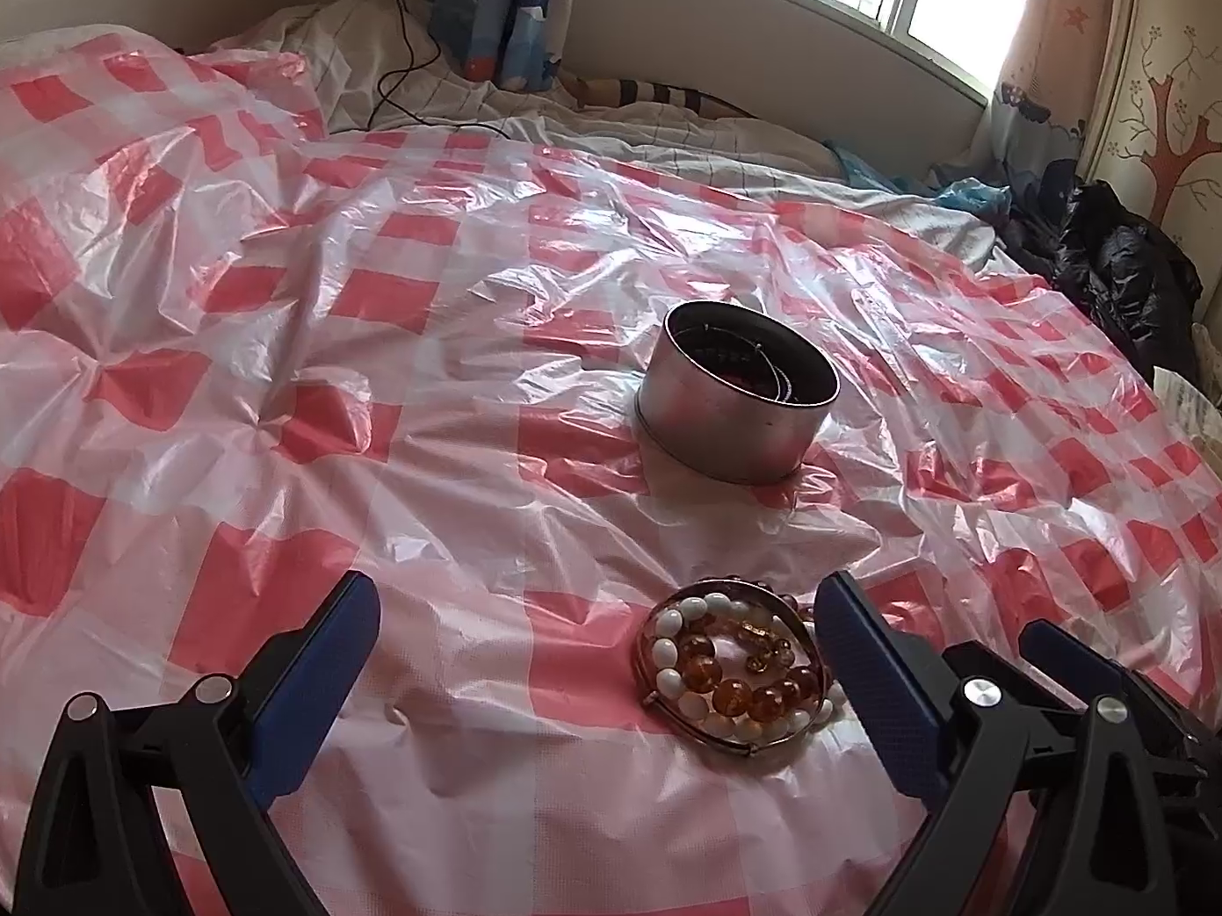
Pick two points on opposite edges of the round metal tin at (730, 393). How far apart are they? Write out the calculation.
Real size ≈ 8.9 cm
Opposite edges: (651, 354), (815, 435)
Size in pixels = √((815 − 651)² + (435 − 354)²) = 183 px
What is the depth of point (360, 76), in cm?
62.7
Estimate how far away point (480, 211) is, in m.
0.452
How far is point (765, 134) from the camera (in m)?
0.987
